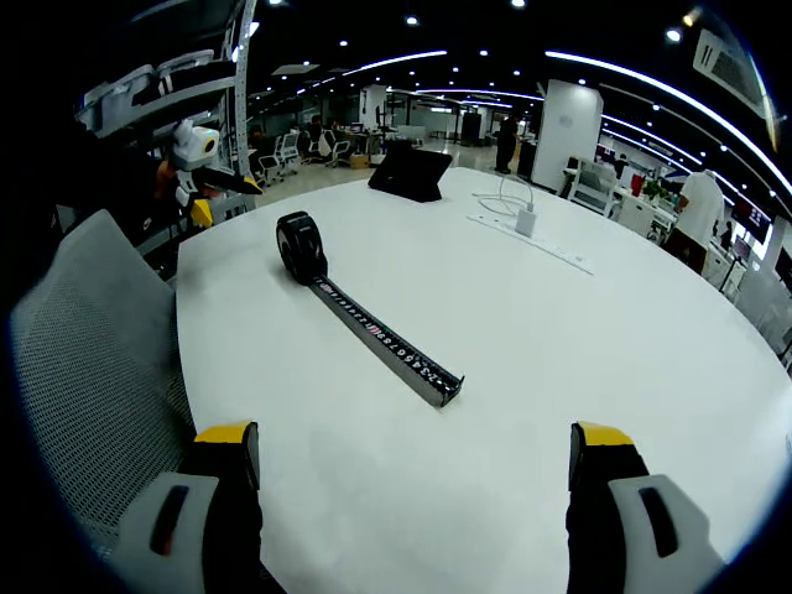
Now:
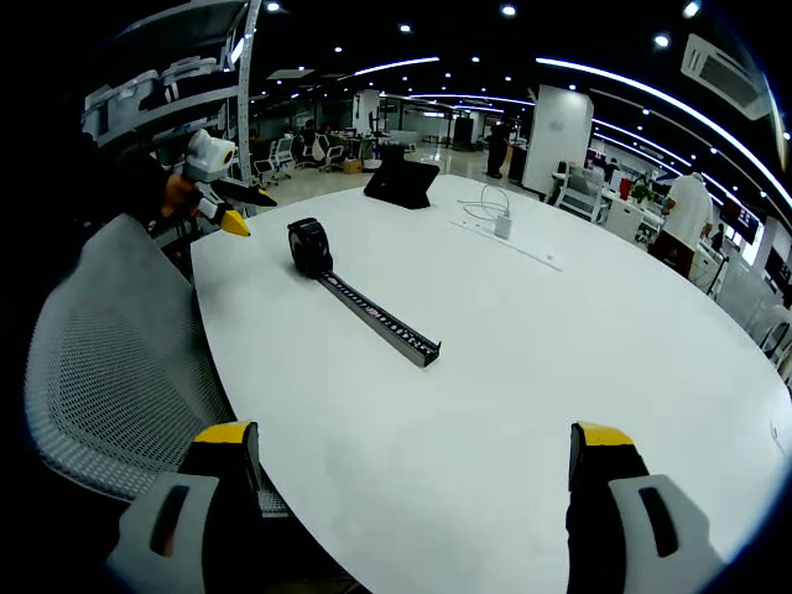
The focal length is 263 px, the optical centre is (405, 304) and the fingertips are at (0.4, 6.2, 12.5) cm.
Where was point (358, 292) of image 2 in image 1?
[354, 301]
